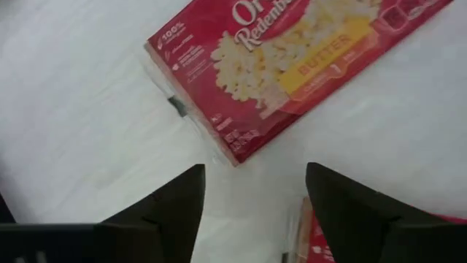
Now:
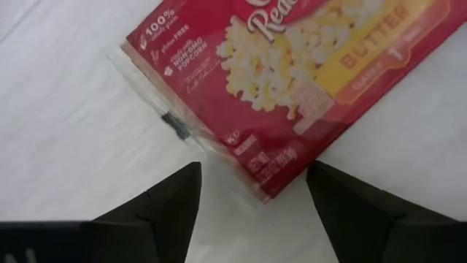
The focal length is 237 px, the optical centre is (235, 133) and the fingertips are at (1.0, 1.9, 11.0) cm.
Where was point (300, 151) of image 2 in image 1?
[262, 131]
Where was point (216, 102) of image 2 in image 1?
[207, 92]
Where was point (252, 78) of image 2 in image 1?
[234, 77]
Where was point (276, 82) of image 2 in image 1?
[250, 81]
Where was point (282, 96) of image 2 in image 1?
[253, 91]
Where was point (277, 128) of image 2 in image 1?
[248, 114]
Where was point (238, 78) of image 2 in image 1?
[224, 76]
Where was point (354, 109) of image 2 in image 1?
[303, 104]
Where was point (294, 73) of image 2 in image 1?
[264, 75]
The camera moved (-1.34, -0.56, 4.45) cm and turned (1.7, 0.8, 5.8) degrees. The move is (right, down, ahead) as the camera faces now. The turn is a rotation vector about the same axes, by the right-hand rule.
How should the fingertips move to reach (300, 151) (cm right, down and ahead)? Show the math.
Match in image 1: (262, 131)
Lens distortion: small
Corrected for the turn = (262, 131) rotated by (-1.7, -0.8, -5.8) degrees = (259, 135)
Shift in x = 259 − 300 = -41 px
Pixels from centre = 259 − 235 = 24 px
Depth = (focal length × move right − pixels from centre × move ahead) / shift = (237 × (-1.34) − 24 × 4.45) / (-41) = (-317.58 − 106.8) / (-41) = -424.38 / (-41) = 10.4 cm
Right of the camera = (x − centre x) × depth / focal length = (300 − 235) × 10.4 / 237 = 2.9 cm
Down from the camera = (y − centre y) × depth / focal length = (151 − 133) × 10.4 / 237 = 0.8 cm
From the fingertips = (right, down, depth) − fingertips = (2.9, 0.8, 10.4) − (1.0, 1.9, 11.0) = (1.9, -1.1, -0.6) cm
Between the fingers? maybe
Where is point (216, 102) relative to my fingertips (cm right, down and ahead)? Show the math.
Match in image 1: (207, 92)
Lens distortion: small
Corrected for the turn = (207, 92) rotated by (-1.7, -0.8, -5.8) degrees = (200, 102)
Shift in x = 200 − 216 = -16 px
Pixels from centre = 200 − 235 = -35 px
Depth = (focal length × move right − pixels from centre × move ahead) / shift = (237 × (-1.34) − (-35) × 4.45) / (-16) = (-317.58 − (-155.75)) / (-16) = -161.83 / (-16) = 10.1 cm
Right of the camera = (x − centre x) × depth / focal length = (216 − 235) × 10.1 / 237 = -0.8 cm
Down from the camera = (y − centre y) × depth / focal length = (102 − 133) × 10.1 / 237 = -1.3 cm
From the fingertips = (right, down, depth) − fingertips = (-0.8, -1.3, 10.1) − (1.0, 1.9, 11.0) = (-1.8, -3.2, -0.9) cm
Between the fingers? no
